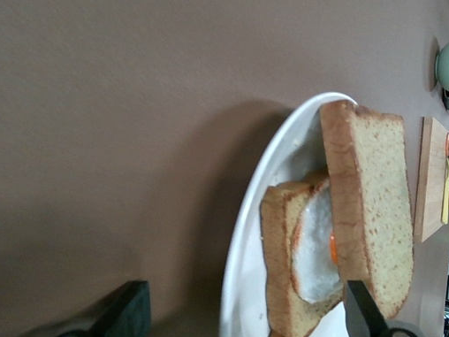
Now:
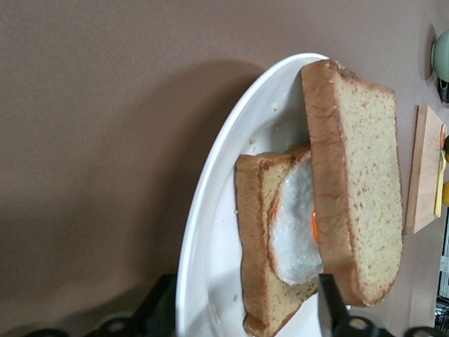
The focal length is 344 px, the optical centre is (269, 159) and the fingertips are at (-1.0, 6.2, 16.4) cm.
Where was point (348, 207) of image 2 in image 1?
[365, 234]
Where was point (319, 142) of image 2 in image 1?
[337, 175]
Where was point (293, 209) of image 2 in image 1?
[313, 234]
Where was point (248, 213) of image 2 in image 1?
[273, 240]
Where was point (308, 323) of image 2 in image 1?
[325, 336]
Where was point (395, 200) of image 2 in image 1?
[405, 220]
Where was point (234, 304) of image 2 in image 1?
[259, 321]
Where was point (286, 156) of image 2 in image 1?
[306, 185]
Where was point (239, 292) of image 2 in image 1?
[264, 311]
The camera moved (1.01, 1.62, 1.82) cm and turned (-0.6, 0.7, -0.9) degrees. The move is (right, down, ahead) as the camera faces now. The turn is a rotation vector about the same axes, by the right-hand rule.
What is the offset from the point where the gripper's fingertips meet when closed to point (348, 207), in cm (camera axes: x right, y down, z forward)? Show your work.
Match in image 1: (365, 234)
Lens distortion: small
Corrected for the turn = (365, 234) rotated by (0.6, -0.7, 0.9) degrees = (359, 231)
Shift in y = 231 - 207 = 24 px
Pixels from centre = 231 - 159 = 72 px
Depth = (focal length * move down - pixels from centre * move ahead) / shift = (344 * 1.62 - 72 * 1.82) / 24 = (557.28 - 131.04) / 24 = 426.24 / 24 = 17.8 cm
Right of the camera = (x - centre x) * depth / focal length = (348 - 269) * 17.8 / 344 = 4.1 cm
Down from the camera = (y - centre y) * depth / focal length = (207 - 159) * 17.8 / 344 = 2.5 cm
From the fingertips = (right, down, depth) - fingertips = (4.1, 2.5, 17.8) - (-1.0, 6.2, 16.4) = (5.1, -3.7, 1.4) cm
Would the fingertips close on that exact spot? no
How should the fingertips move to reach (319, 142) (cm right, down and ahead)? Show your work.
Match in image 1: (337, 175)
Lens distortion: small
Corrected for the turn = (337, 175) rotated by (0.6, -0.7, 0.9) degrees = (332, 172)
Shift in y = 172 - 142 = 30 px
Pixels from centre = 172 - 159 = 13 px
Depth = (focal length * move down - pixels from centre * move ahead) / shift = (344 * 1.62 - 13 * 1.82) / 30 = (557.28 - 23.66) / 30 = 533.62 / 30 = 17.8 cm
Right of the camera = (x - centre x) * depth / focal length = (319 - 269) * 17.8 / 344 = 2.6 cm
Down from the camera = (y - centre y) * depth / focal length = (142 - 159) * 17.8 / 344 = -0.9 cm
From the fingertips = (right, down, depth) - fingertips = (2.6, -0.9, 17.8) - (-1.0, 6.2, 16.4) = (3.6, -7.1, 1.4) cm
Would the fingertips close on that exact spot? no
